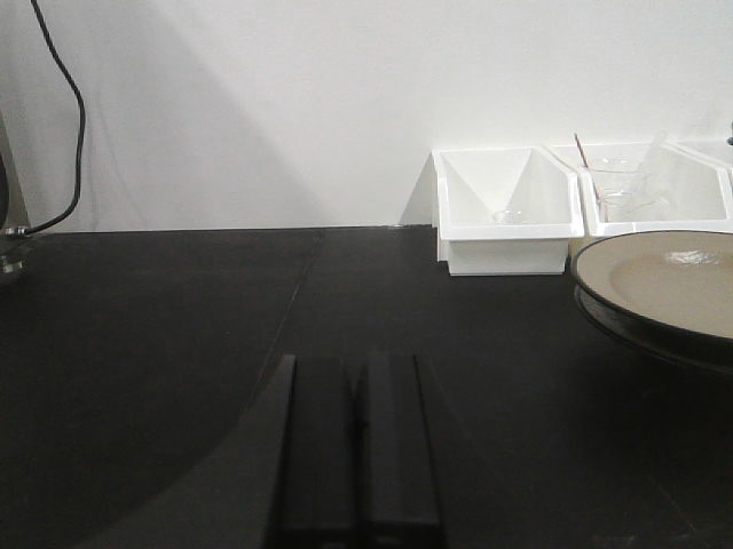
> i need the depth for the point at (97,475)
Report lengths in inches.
Its depth is about 15.4 in.
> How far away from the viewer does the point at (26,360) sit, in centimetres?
It's about 54.6 cm away.
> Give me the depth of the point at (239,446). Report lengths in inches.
3.4 in from the camera.
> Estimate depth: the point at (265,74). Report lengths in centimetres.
Looks like 82.0 cm.
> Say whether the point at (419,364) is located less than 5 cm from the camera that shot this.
no
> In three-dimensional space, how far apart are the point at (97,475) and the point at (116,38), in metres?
It comes to 0.650 m.
